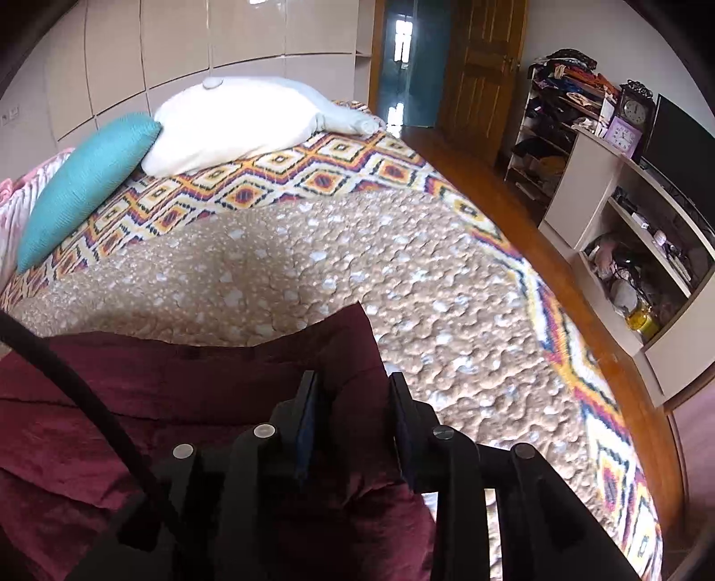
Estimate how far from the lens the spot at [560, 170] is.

122.4 centimetres

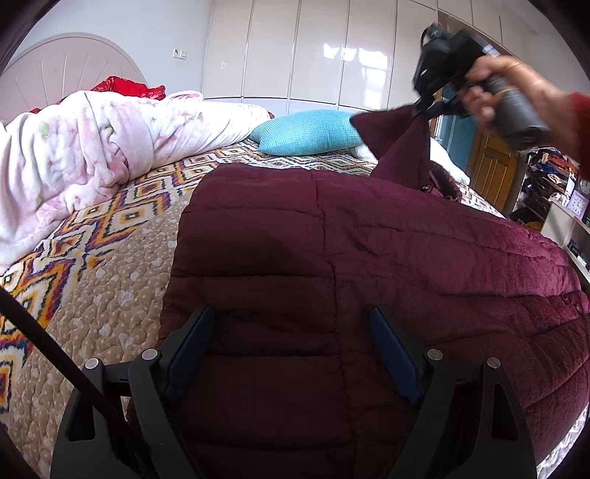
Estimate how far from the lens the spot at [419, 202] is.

17.1 centimetres

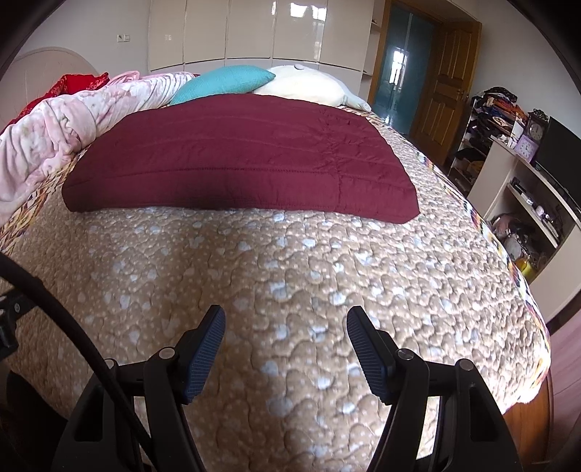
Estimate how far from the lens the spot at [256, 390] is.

13.7 centimetres

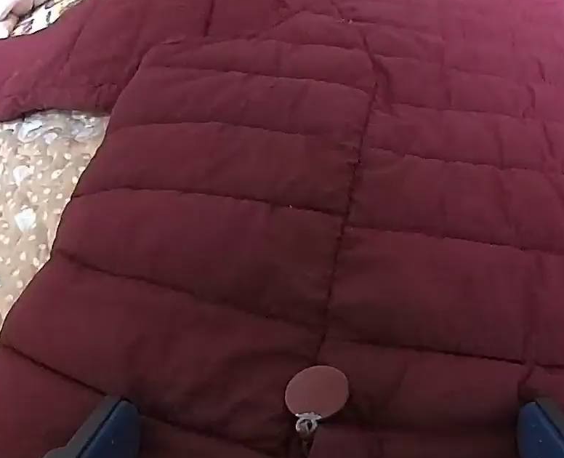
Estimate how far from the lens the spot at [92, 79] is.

22.3 centimetres

